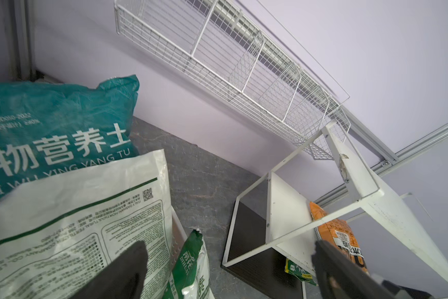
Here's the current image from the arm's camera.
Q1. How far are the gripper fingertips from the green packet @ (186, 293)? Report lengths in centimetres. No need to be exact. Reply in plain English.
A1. The gap is 15 cm.

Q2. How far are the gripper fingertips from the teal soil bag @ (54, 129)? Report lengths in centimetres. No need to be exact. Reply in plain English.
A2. The gap is 23 cm.

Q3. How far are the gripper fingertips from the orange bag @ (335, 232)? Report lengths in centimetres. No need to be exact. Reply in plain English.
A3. The gap is 42 cm.

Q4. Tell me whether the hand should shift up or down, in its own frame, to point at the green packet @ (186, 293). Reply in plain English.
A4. In the end effector's frame, the vertical direction toward the green packet @ (186, 293) is down.

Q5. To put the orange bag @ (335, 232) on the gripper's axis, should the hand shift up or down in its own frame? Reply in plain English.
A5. In the gripper's frame, the vertical direction toward the orange bag @ (335, 232) is down.

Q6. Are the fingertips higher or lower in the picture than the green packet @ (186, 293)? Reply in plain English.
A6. In the picture, the fingertips appear higher than the green packet @ (186, 293).

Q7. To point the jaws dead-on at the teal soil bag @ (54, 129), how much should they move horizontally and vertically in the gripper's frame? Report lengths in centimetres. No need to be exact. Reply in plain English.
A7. Move the gripper 20 cm left and 2 cm up.

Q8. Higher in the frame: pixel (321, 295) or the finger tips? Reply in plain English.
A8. In the frame, the finger tips appear higher than pixel (321, 295).

